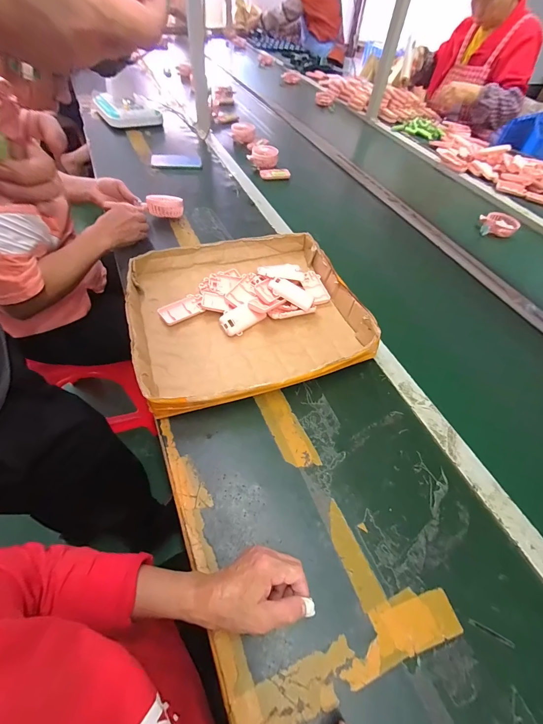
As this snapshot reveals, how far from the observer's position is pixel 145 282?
24.50 inches

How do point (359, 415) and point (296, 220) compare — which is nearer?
point (359, 415)

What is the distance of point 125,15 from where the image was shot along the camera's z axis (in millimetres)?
184

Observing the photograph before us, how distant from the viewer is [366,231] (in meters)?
0.926

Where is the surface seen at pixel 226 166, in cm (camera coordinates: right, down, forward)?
(-14.0, -61.6, 96.9)

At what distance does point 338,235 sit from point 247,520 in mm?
863

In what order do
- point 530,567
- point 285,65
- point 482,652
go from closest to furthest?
1. point 482,652
2. point 530,567
3. point 285,65

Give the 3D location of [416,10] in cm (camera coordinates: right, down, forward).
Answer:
(67.9, -165.4, 144.8)

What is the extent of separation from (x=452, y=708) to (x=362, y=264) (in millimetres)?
924

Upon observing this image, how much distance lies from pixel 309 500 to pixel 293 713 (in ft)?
0.663

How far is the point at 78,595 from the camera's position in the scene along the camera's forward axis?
30.2 centimetres

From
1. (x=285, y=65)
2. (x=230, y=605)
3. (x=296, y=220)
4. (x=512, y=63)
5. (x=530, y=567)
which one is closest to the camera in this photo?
(x=230, y=605)

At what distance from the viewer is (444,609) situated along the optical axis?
371 mm

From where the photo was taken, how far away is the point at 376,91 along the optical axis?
3.992 feet

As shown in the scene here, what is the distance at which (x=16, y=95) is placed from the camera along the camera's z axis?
244 mm

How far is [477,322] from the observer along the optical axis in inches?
30.22

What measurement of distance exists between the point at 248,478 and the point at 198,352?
0.240 meters

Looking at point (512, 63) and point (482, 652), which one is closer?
point (482, 652)

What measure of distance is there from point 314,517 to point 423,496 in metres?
0.164

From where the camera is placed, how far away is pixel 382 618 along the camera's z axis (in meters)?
0.360

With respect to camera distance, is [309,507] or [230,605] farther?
[309,507]

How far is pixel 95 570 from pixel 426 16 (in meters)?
2.361

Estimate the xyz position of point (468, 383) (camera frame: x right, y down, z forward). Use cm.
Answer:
(50.7, 5.6, 79.2)
